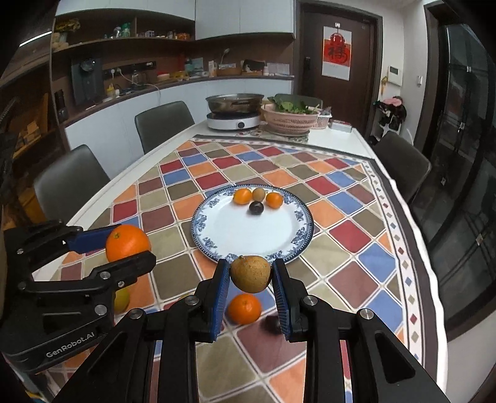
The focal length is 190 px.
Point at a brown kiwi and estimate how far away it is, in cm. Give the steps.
Pixel: (250, 273)
Edge pixels: (250, 255), (250, 293)
Apparent size = 293 - 255 = 38 px
Physical size ≈ 2.2 cm
Distance from the camera = focal length * physical size / apparent size = 190 * 2.2 / 38 = 11.0 cm
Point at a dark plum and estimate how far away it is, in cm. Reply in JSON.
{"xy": [256, 208], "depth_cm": 35.0}
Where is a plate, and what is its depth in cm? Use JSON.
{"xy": [223, 229], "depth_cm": 33.2}
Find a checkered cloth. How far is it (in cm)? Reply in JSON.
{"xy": [356, 235], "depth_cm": 32.3}
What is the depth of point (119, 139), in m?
0.893
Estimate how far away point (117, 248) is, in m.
0.106
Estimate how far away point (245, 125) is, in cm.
72.1
